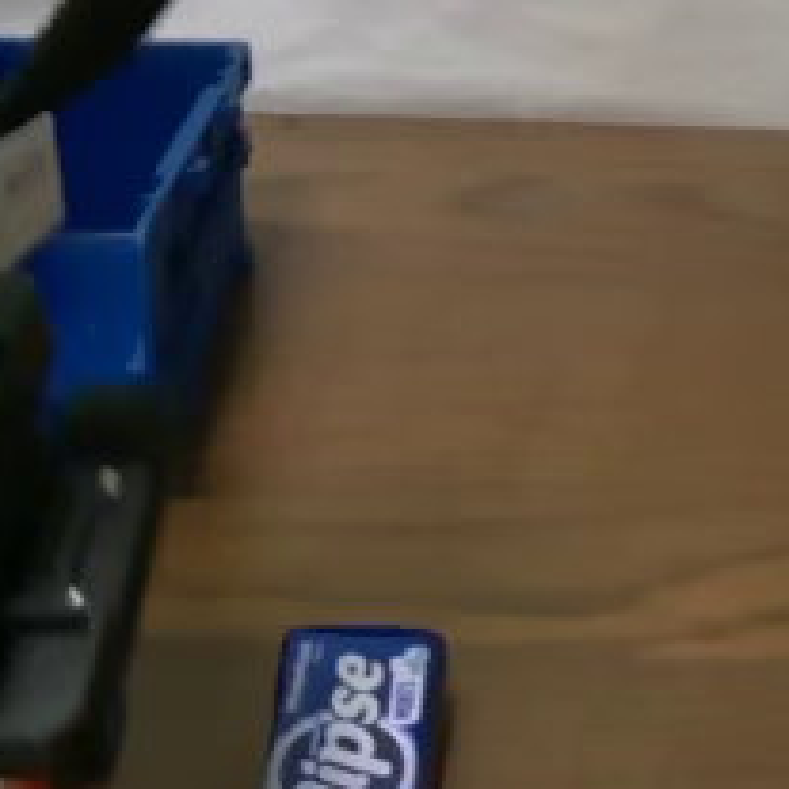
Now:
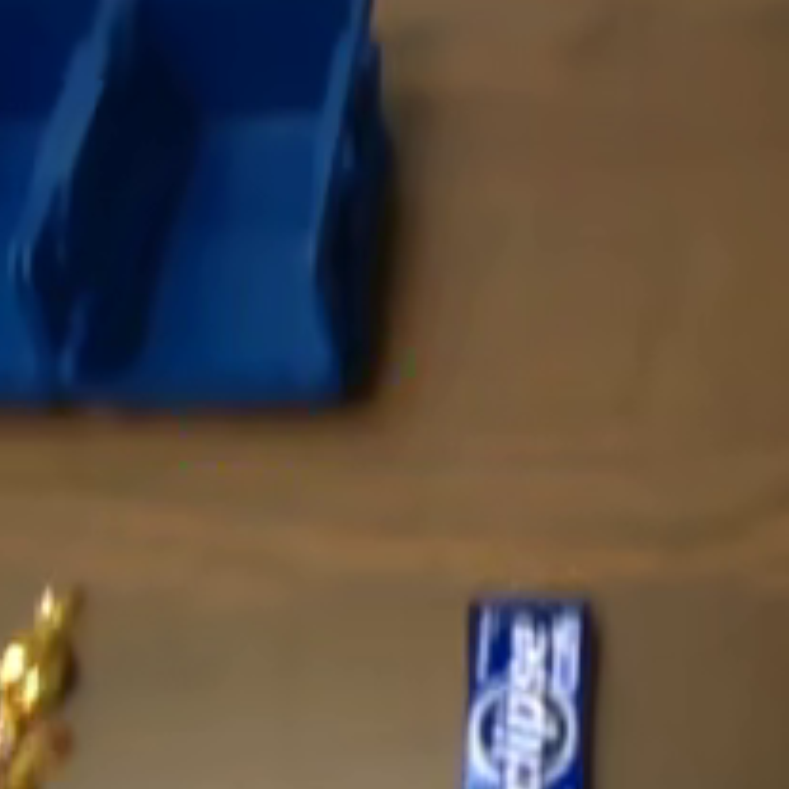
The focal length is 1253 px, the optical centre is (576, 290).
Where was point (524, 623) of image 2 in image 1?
[353, 650]
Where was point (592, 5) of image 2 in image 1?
[477, 179]
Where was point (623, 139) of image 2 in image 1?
[504, 272]
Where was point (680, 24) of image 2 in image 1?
[566, 196]
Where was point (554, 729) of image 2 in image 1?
[386, 766]
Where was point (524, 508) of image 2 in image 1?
[367, 572]
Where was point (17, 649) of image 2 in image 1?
out of view
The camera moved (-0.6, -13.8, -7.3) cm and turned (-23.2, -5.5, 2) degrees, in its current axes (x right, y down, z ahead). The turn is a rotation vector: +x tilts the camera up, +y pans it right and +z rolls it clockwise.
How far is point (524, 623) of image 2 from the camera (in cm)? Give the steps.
Same point in image 1: (353, 650)
Lens distortion: small
With the camera's turn undone = (353, 650) rotated by (23.2, 5.5, -2) degrees = (485, 136)
Parallax in y = 136 - 623 = -487 px
Pixels from centre = 136 - 290 = -154 px
Depth = (focal length * move down - pixels from centre * move ahead) / parallax = (1253 * (-13.8) - (-154) * (-7.3)) / (-487) = (-17291.4 - 1124.2) / (-487) = -18415.6 / (-487) = 37.8 cm
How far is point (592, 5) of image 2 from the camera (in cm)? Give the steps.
Same point in image 1: (477, 179)
Lens distortion: small
With the camera's turn undone = (477, 179) rotated by (23.2, 5.5, -2) degrees = (580, -380)
Parallax in y = -380 - 5 = -385 px
Pixels from centre = -380 - 290 = -670 px
Depth = (focal length * move down - pixels from centre * move ahead) / parallax = (1253 * (-13.8) - (-670) * (-7.3)) / (-385) = (-17291.4 - 4891) / (-385) = -22182.4 / (-385) = 57.6 cm
